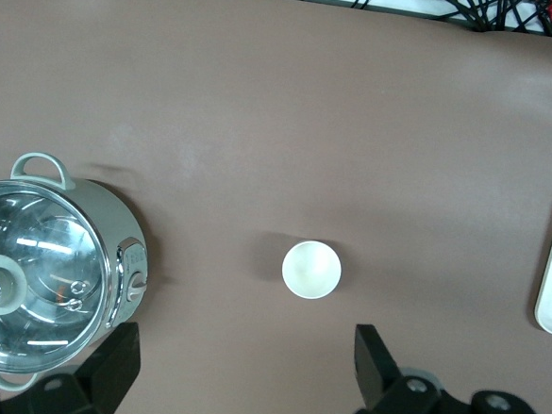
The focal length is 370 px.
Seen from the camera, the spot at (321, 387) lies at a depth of 577 mm.
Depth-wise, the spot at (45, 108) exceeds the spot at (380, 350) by 435 mm.
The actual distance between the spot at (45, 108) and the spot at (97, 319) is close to 345 mm.
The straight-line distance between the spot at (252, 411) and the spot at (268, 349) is 107 mm.
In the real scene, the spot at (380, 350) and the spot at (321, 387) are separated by 509 mm, point to point.
